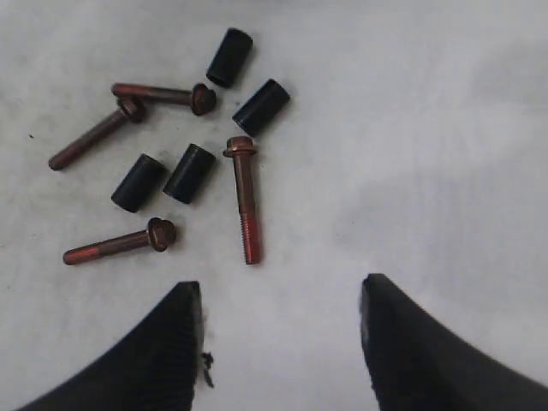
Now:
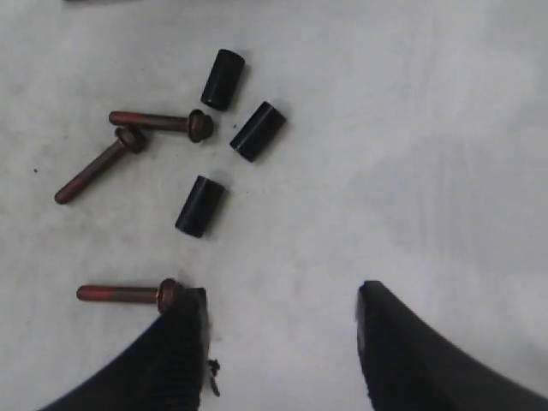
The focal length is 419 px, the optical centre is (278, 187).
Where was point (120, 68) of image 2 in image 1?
[127, 42]
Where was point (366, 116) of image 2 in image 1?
[366, 98]
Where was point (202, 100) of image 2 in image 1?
[207, 76]
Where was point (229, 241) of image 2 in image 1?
[223, 213]
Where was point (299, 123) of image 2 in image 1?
[302, 103]
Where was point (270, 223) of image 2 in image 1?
[266, 197]
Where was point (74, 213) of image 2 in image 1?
[67, 179]
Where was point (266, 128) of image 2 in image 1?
[269, 105]
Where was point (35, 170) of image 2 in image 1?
[31, 136]
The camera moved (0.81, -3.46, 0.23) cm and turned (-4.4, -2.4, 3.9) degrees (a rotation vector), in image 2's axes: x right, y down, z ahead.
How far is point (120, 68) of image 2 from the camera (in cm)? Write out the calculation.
Match in image 1: (127, 42)
Lens distortion: small
Corrected for the turn = (127, 42) rotated by (4.4, 2.4, -3.9) degrees = (132, 18)
Shift in y = 18 - 68 = -50 px
Pixels from centre = 18 - 187 = -169 px
Depth = (focal length · move down - pixels from centre · move ahead) / shift = (419 · (-3.46) - (-169) · 0.23) / (-50) = (-1449.74 - (-38.87)) / (-50) = -1410.87 / (-50) = 28.2 cm
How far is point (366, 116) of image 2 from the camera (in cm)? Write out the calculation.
Match in image 1: (366, 98)
Lens distortion: small
Corrected for the turn = (366, 98) rotated by (4.4, 2.4, -3.9) degrees = (379, 56)
Shift in y = 56 - 116 = -60 px
Pixels from centre = 56 - 187 = -131 px
Depth = (focal length · move down - pixels from centre · move ahead) / shift = (419 · (-3.46) - (-131) · 0.23) / (-60) = (-1449.74 - (-30.13)) / (-60) = -1419.61 / (-60) = 23.7 cm
